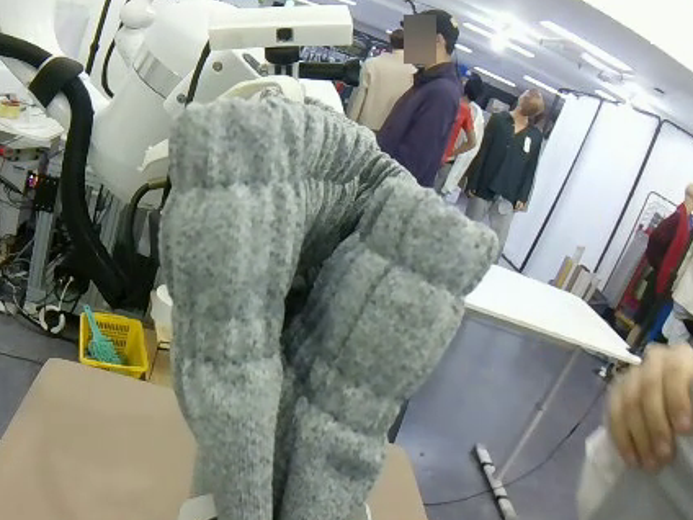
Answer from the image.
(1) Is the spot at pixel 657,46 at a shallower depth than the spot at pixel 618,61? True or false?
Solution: True
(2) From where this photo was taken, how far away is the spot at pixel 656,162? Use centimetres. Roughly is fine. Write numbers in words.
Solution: Four hundred eighty-three centimetres
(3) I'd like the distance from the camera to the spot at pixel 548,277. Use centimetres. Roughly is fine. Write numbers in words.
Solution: Five hundred fifty-eight centimetres
